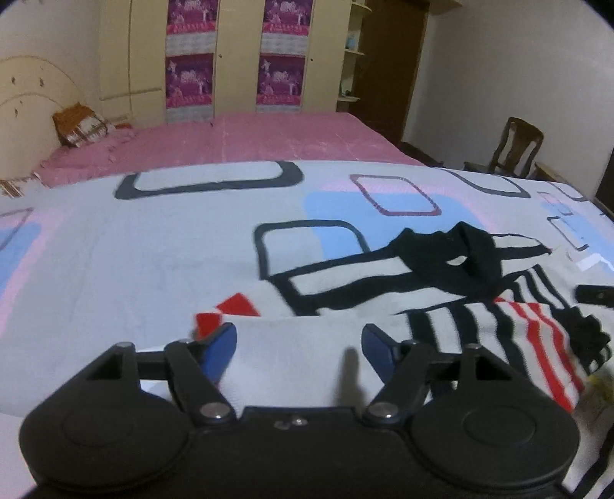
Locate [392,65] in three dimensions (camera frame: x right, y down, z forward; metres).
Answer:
(0.986, -2.172, 2.497)

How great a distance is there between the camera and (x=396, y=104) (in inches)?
111.41

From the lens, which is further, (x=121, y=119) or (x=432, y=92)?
(x=432, y=92)

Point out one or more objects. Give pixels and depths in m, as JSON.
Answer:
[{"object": "small white garment", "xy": [345, 303], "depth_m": 0.202}, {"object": "wooden chair", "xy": [514, 148], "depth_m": 1.828}, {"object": "pillow", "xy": [78, 125], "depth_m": 1.097}, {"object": "pink bedspread", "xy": [249, 142], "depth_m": 1.258}, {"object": "yellow wardrobe", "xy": [230, 58], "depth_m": 1.786}, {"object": "patterned bedsheet", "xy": [134, 250], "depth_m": 0.221}]

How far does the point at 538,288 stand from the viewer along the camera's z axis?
0.815 feet

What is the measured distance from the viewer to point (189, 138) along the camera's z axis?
132.5 cm

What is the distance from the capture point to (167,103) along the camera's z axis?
6.075ft

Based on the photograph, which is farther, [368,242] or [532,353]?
[368,242]

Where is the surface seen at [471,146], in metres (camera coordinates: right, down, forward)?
(1.664, -1.150, 2.298)

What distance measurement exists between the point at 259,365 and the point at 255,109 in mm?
2451

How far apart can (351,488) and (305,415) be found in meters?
0.022

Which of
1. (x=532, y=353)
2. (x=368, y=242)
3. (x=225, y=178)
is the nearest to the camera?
(x=532, y=353)

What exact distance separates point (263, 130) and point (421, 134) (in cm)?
236.2

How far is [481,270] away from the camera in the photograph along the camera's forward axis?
260mm

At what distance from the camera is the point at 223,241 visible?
24.5 cm

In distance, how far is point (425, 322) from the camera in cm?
18.6

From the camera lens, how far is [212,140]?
1.301 m

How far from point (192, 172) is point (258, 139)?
1.054 m
